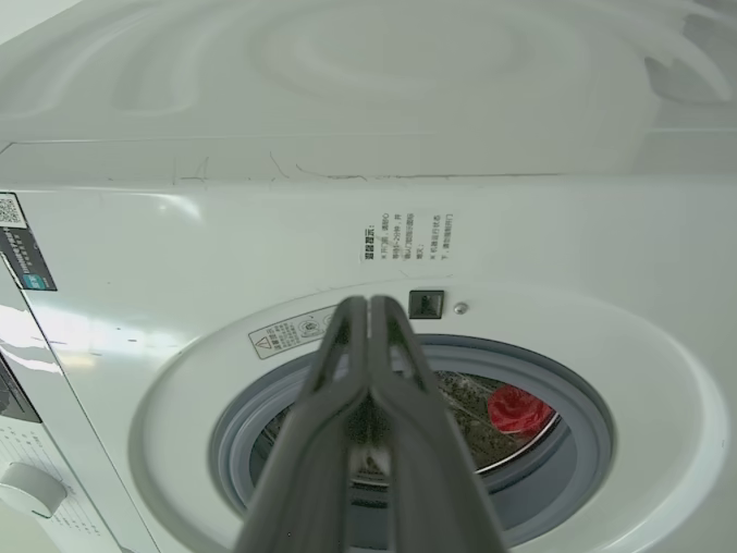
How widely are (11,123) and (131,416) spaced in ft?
0.696

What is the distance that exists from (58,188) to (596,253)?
0.943 feet

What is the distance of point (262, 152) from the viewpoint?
294mm

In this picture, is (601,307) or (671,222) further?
(601,307)

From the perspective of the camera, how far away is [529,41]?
1.567ft

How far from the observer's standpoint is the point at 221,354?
371mm

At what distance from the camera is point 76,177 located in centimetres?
27.5

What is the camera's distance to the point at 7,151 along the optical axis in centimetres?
30.0

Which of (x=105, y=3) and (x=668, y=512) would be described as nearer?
(x=668, y=512)

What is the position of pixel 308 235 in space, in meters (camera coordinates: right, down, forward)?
(-0.033, -0.022, 0.289)

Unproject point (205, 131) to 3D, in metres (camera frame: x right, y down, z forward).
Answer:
(-0.097, -0.086, 0.317)

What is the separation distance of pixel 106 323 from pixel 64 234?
6.6 centimetres

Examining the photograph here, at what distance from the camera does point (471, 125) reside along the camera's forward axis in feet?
1.059

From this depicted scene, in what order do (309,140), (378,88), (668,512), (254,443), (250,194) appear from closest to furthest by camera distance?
1. (250,194)
2. (309,140)
3. (378,88)
4. (254,443)
5. (668,512)

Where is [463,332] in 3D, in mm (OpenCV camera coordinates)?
(63, 38, 365)

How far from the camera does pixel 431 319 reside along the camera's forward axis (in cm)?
35.3

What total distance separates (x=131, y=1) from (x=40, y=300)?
474 mm

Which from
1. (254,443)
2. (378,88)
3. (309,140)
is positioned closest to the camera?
(309,140)

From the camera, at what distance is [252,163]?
11.17 inches

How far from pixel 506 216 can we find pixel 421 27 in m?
0.315

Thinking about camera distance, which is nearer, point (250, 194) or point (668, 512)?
point (250, 194)

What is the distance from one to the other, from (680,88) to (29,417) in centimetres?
53.2

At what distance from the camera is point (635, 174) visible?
0.274 meters
